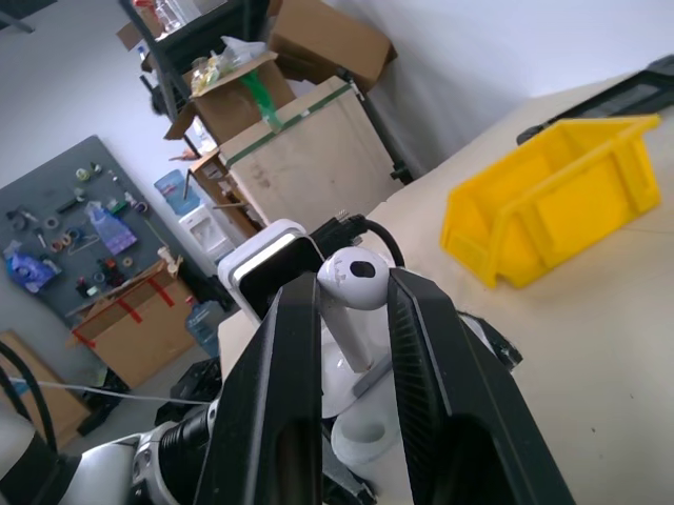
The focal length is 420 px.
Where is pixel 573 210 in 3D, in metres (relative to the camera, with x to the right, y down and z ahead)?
(0.199, -0.037, 0.345)

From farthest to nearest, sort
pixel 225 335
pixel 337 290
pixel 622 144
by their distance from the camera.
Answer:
pixel 225 335
pixel 622 144
pixel 337 290

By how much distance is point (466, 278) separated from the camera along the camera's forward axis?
437 millimetres

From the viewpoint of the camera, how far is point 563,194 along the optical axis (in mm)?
338

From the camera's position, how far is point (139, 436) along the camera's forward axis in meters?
0.303

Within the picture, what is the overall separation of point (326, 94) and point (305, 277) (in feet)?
3.536

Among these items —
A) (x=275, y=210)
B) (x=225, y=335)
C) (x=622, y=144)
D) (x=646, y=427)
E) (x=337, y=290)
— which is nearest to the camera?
(x=337, y=290)

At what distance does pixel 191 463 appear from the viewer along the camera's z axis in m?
0.263

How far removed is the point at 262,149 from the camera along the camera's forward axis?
3.431 ft

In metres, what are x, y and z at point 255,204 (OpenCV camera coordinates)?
(-0.199, -0.129, 1.066)

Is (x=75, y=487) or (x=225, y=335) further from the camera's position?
(x=225, y=335)

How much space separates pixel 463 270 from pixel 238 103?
0.803 meters

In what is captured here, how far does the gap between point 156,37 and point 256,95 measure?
561 mm

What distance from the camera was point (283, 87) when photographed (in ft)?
3.476

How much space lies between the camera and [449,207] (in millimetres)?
444

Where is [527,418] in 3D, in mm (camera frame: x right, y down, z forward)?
(28, 24, 60)

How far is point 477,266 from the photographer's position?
1.232 feet

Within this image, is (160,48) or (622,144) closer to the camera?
(622,144)

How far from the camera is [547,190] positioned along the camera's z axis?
33.0 centimetres

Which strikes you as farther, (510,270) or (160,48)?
(160,48)

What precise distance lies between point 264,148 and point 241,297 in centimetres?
92.0

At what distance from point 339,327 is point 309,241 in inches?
2.02

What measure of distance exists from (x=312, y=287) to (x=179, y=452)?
0.235 m
